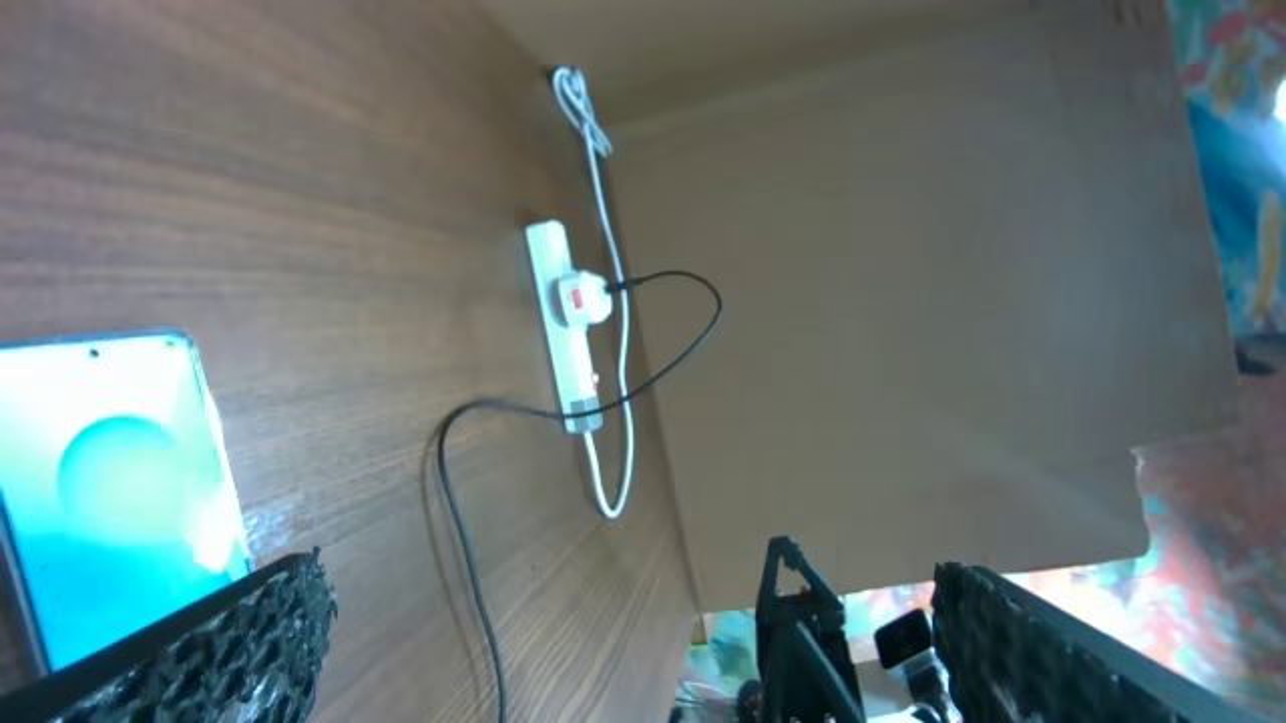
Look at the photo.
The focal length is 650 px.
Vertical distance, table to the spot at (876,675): 23 centimeters
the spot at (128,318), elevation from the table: 0 centimeters
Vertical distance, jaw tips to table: 19 centimeters
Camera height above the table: 22 centimeters
